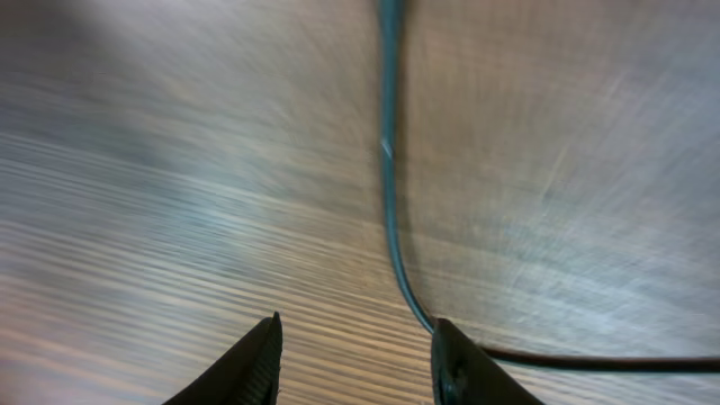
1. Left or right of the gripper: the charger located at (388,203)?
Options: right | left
right
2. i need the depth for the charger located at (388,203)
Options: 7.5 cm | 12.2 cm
12.2 cm
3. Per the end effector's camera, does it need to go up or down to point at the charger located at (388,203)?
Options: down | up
up
